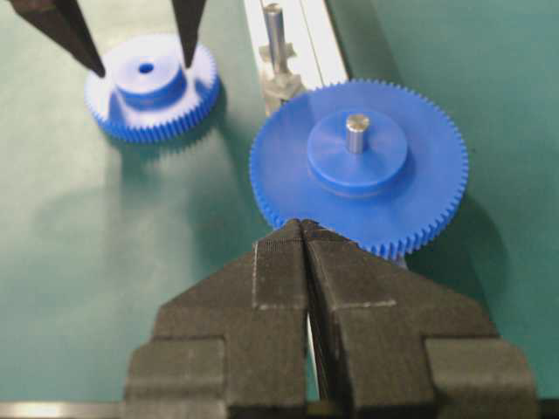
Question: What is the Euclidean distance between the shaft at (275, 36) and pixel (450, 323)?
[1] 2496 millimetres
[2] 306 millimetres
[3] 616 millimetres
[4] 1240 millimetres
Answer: 2

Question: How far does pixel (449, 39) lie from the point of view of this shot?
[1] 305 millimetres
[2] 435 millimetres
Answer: 2

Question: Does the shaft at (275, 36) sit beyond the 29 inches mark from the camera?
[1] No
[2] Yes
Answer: 1

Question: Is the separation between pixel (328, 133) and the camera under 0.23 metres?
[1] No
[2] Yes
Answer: 1

